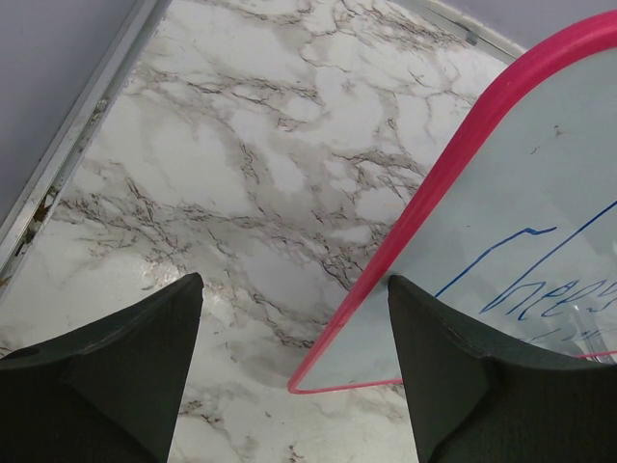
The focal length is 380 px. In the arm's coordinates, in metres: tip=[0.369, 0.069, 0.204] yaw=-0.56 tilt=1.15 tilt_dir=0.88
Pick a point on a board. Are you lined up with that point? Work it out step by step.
Board: pixel (506, 231)
Where the gripper would land, going straight down: (242, 312)
Offset right in the image ≈ 0.069 m
Offset up in the image ≈ 0.016 m
Image right, in the arm's axes = (cos(yaw), sin(yaw)) = (cos(-0.56), sin(-0.56)) = (0.847, -0.531)
Image up, in the arm's axes = (-sin(yaw), cos(yaw)) = (0.531, 0.847)
Move = offset right * image right + offset up * image up = 0.069 * (0.847, -0.531) + 0.016 * (0.531, 0.847) = (0.067, -0.023) m
Target = tip + move = (0.369, 0.069) + (0.067, -0.023) = (0.436, 0.046) m
Length of the move = sqrt(0.067^2 + (-0.023)^2) = 0.071 m
Lined up (within 0.02 m)? 0.071 >= 0.02, so no
